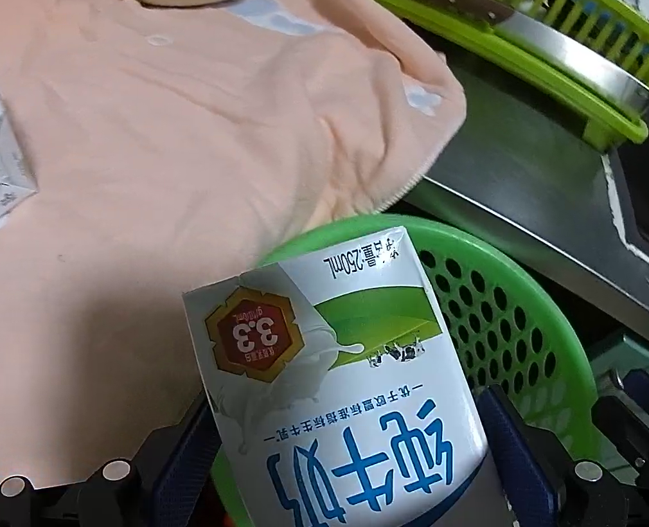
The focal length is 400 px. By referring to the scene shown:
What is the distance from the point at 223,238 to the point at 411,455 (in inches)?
5.86

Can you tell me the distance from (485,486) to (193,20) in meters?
0.442

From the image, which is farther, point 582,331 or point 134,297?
point 582,331

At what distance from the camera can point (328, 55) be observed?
32.1 cm

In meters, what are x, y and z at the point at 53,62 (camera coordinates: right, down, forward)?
(-0.254, -0.189, 0.268)

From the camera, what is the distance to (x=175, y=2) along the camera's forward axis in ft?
1.140

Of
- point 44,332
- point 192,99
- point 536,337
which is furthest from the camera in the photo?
point 536,337

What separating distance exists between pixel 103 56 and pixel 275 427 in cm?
34.6

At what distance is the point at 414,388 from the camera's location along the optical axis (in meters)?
0.092

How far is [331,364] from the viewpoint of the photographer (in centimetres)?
9.5

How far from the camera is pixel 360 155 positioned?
27.2 cm

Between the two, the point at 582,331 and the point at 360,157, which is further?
the point at 582,331

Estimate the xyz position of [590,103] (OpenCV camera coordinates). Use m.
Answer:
(0.283, -0.180, 0.334)

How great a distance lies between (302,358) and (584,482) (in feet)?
0.238

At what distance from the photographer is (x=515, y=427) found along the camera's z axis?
0.085 meters

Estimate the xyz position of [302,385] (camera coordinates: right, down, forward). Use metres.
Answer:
(-0.005, 0.030, 0.093)

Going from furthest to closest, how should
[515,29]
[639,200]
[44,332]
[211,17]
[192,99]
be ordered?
1. [639,200]
2. [211,17]
3. [515,29]
4. [192,99]
5. [44,332]

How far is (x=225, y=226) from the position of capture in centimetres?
20.5

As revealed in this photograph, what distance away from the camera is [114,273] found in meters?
0.178

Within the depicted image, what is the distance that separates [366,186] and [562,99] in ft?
0.956

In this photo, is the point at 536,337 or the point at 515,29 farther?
the point at 515,29

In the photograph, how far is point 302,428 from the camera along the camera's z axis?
89 millimetres

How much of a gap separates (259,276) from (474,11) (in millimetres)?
373
